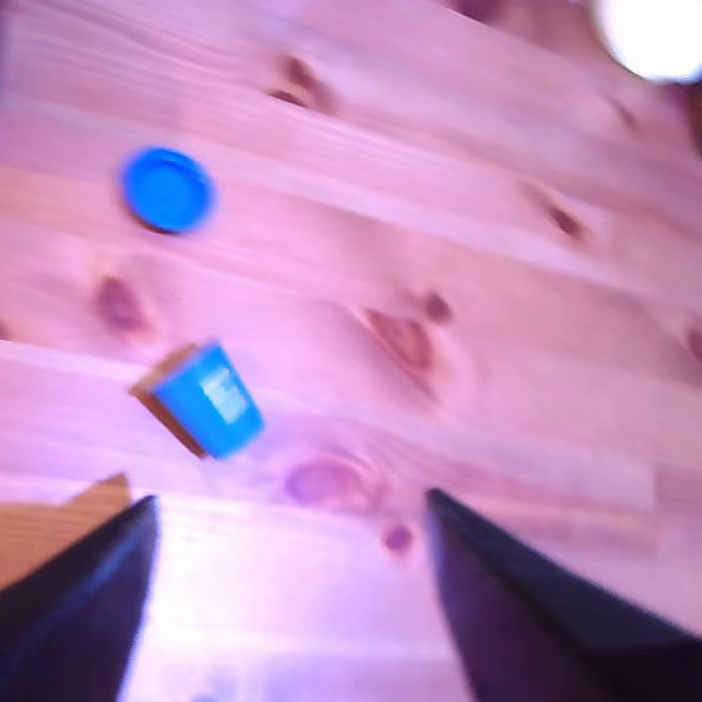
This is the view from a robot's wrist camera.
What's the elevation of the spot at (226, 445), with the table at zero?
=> Around 22 mm.
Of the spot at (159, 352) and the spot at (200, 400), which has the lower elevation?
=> The spot at (159, 352).
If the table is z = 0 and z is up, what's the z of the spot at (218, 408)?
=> Around 28 mm.
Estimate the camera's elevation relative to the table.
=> Around 251 mm.
